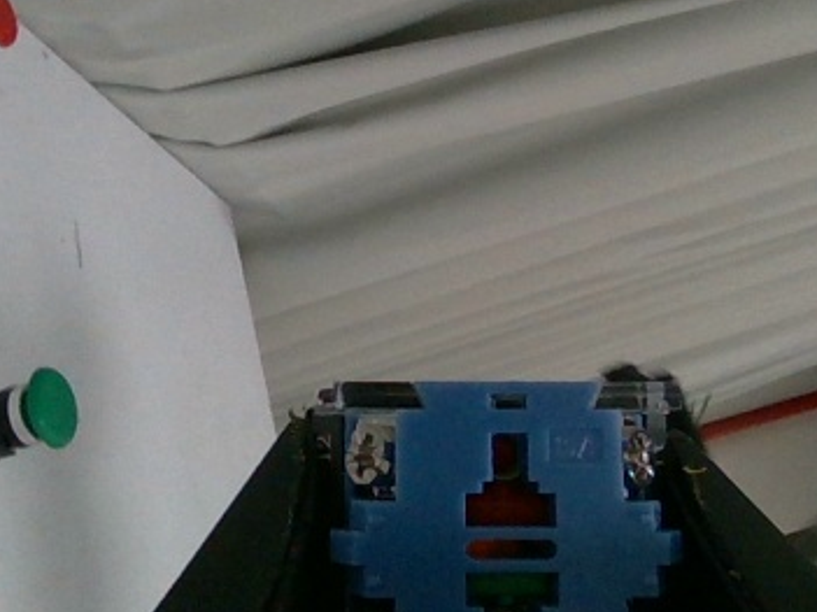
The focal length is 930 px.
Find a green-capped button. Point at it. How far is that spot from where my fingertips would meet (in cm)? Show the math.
Where the fingertips would meet: at (474, 424), depth ~ 10.2 cm
Green-capped button: at (47, 408), depth ~ 42.6 cm
Forward = object depth - fingertip depth = 42.6 - 10.2 = 32.4 cm
Right of the fingertips ~ -16.8 cm
Down from the fingertips ~ 6.1 cm
Distance = sqrt(forward**2 + right**2 + down**2) = sqrt(32.4**2 + (-16.8)**2 + 6.1**2) = 37.0 cm
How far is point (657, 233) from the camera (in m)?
1.233
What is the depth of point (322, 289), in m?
1.184
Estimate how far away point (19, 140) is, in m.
0.621
